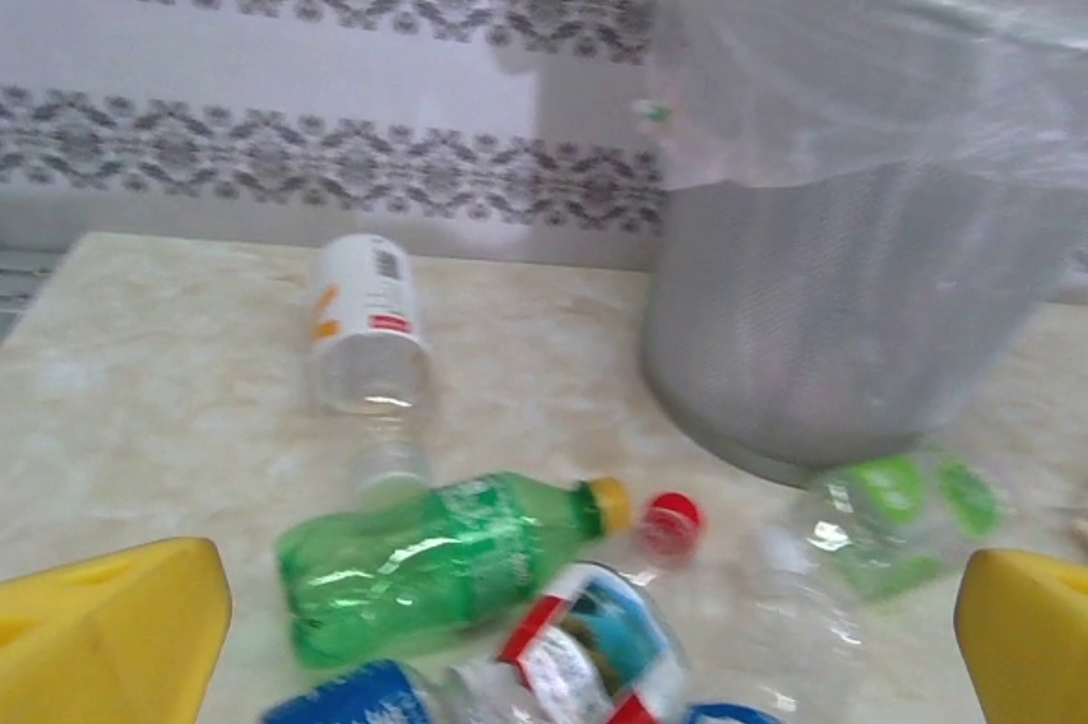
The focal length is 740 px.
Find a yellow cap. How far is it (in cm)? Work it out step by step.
Pixel: (609, 492)
Endpoints: (604, 477), (622, 530)
Span in pixels = sqrt((622 - 604)^2 + (530 - 477)^2) = 56 px
Physical span ≈ 2.7 cm
Depth = focal length * physical span / span in pixels = 740 * 2.7 / 56 = 35.7 cm
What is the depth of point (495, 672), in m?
0.266
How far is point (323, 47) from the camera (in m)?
0.475
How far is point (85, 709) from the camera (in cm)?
6.9
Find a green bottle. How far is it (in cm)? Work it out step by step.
Pixel: (418, 569)
Endpoints: (290, 605), (628, 521)
Span in pixels = sqrt((628 - 290)^2 + (605 - 521)^2) = 348 px
Physical span ≈ 15.4 cm
Depth = focal length * physical span / span in pixels = 740 * 15.4 / 348 = 32.7 cm
